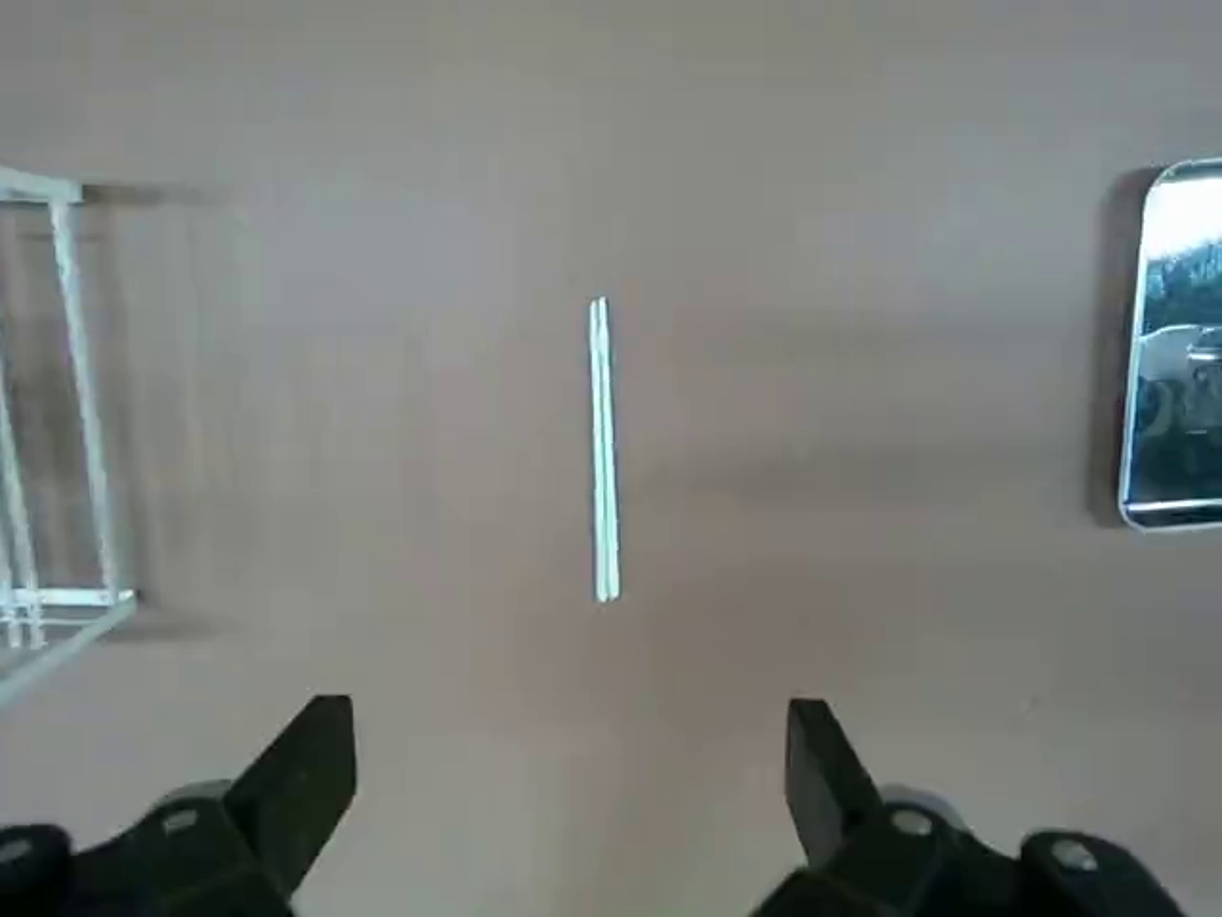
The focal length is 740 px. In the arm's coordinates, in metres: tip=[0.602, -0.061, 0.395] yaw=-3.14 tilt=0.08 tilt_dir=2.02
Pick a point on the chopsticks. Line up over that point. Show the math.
Chopsticks: pixel (602, 449)
Going straight down, the gripper lands at: (593, 429)
Gap right in the picture ≈ 0.007 m
Gap up in the picture ≈ -0.016 m
Picture right, in the arm's axes = (cos(yaw), sin(yaw)) = (cos(-3.14), sin(-3.14)) = (-1.000, -0.002)
Picture up, in the arm's axes = (-sin(yaw), cos(yaw)) = (0.002, -1.000)
Move = gap right × picture right + gap up × picture up = 0.007 × (-1.000, -0.002) + (-0.016) × (0.002, -1.000) = (-0.007, 0.016) m
Target = tip + move = (0.602, -0.061) + (-0.007, 0.016) = (0.595, -0.045) m
Distance to move = √((-0.007)² + 0.016²) = 0.017 m
Lined up before the move (within 0.02 m)? 0.017 < 0.02, so yes
